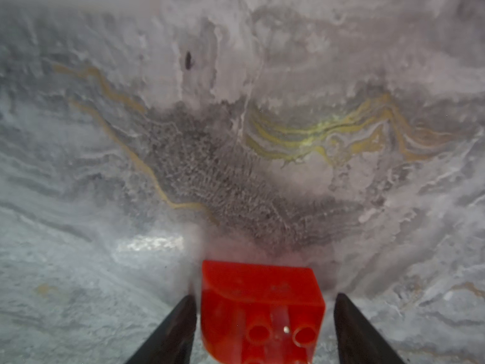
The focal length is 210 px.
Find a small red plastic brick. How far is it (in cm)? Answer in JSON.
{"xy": [262, 309], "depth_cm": 7.5}
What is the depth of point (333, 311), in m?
0.10
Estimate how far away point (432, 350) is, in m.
0.12
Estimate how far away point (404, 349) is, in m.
0.12
